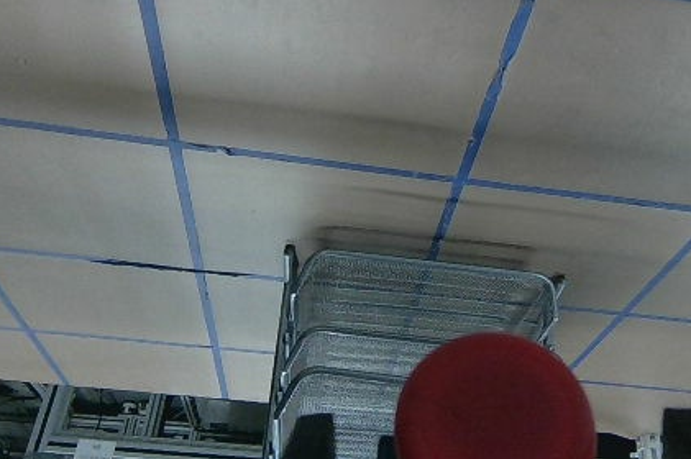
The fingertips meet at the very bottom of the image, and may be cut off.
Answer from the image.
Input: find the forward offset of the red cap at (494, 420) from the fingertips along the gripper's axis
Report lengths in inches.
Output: 1.3in forward.
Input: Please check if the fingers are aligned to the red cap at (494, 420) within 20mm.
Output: Yes.
